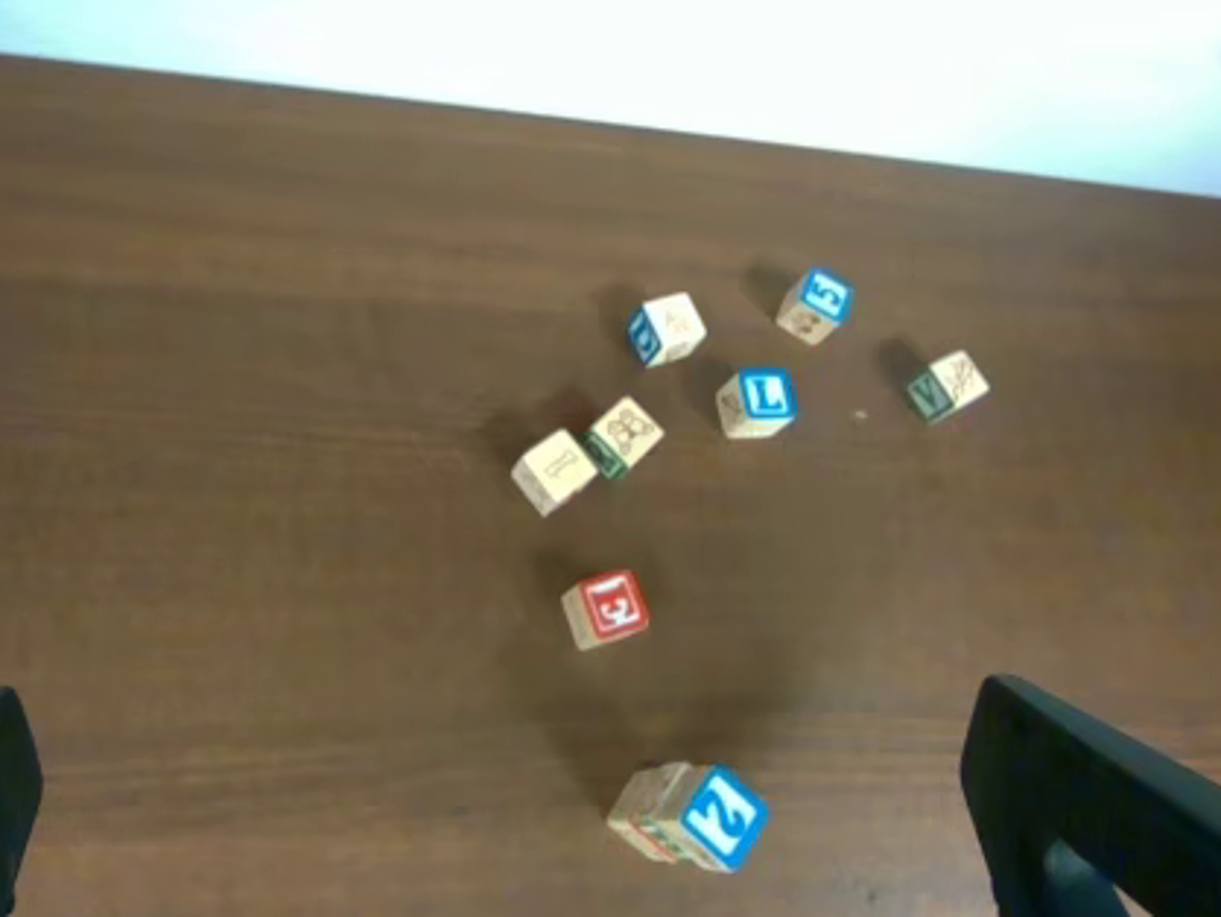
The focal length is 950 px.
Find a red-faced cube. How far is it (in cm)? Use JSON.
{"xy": [606, 611], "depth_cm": 47.0}
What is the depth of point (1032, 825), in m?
0.084
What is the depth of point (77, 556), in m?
0.456
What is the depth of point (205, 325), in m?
0.518
